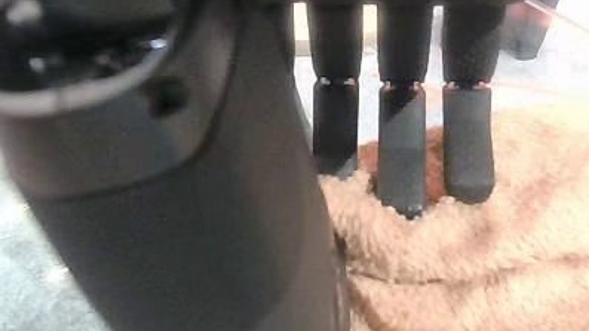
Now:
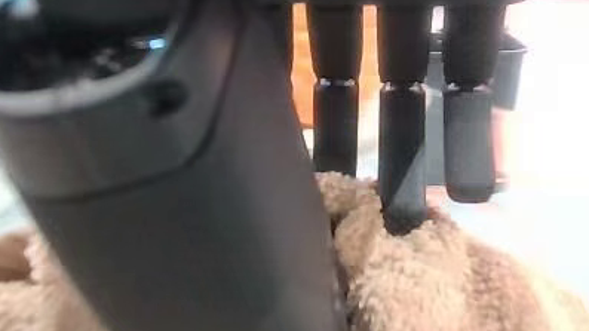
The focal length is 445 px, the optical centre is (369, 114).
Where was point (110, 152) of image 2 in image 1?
on the gripper
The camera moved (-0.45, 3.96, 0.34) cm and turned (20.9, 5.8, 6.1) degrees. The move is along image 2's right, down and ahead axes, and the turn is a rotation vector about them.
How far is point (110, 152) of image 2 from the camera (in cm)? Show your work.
In image 1: it moves with the camera, so can't triangulate
Estimated depth ≈ 4.7 cm
